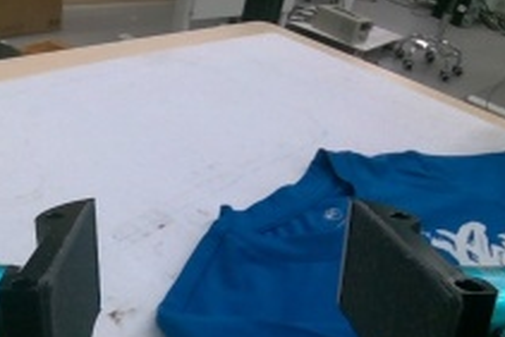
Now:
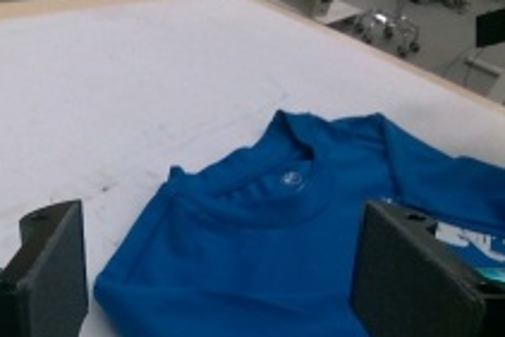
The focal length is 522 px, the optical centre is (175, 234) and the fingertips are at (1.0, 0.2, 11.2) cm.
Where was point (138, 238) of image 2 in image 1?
[193, 272]
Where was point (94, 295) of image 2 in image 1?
[157, 322]
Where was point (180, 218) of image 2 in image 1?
[231, 253]
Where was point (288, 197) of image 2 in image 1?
[330, 232]
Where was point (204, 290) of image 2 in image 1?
[256, 319]
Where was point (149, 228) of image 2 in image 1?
[203, 262]
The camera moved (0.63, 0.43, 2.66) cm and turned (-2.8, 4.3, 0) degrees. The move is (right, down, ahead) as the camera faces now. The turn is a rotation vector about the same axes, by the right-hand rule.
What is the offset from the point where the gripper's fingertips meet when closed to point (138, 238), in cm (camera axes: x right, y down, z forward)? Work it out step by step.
Match in image 1: (193, 272)
Lens distortion: small
Corrected for the turn = (193, 272) rotated by (2.8, -4.3, 0) degrees = (154, 246)
Disparity in x = 154 − 138 = 16 px
Pixels from centre = 154 − 175 = -21 px
Depth = (focal length × move right − pixels from centre × move ahead) ÷ disparity = (522 × 0.63 − (-21) × 2.66) ÷ 16 = (328.86 − (-55.86)) ÷ 16 = 384.72 ÷ 16 = 24.0 cm
Right of the camera = (x − centre x) × depth ÷ focal length = (138 − 175) × 24.0 ÷ 522 = -1.7 cm
Down from the camera = (y − centre y) × depth ÷ focal length = (238 − 234) × 24.0 ÷ 522 = 0.2 cm
Offset = (right, down, depth) − fingertips = (-1.7, 0.2, 24.0) − (1.0, 0.2, 11.2) = (-2.7, 0.0, 12.8) cm
Between the fingers? no
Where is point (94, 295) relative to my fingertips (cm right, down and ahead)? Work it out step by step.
Match in image 1: (157, 322)
Lens distortion: small
Corrected for the turn = (157, 322) rotated by (2.8, -4.3, 0) degrees = (118, 296)
Disparity in x = 118 − 94 = 24 px
Pixels from centre = 118 − 175 = -57 px
Depth = (focal length × move right − pixels from centre × move ahead) ÷ disparity = (522 × 0.63 − (-57) × 2.66) ÷ 24 = (328.86 − (-151.62)) ÷ 24 = 480.48 ÷ 24 = 20.0 cm
Right of the camera = (x − centre x) × depth ÷ focal length = (94 − 175) × 20.0 ÷ 522 = -3.1 cm
Down from the camera = (y − centre y) × depth ÷ focal length = (295 − 234) × 20.0 ÷ 522 = 2.3 cm
Offset = (right, down, depth) − fingertips = (-3.1, 2.3, 20.0) − (1.0, 0.2, 11.2) = (-4.1, 2.1, 8.8) cm
Between the fingers? no
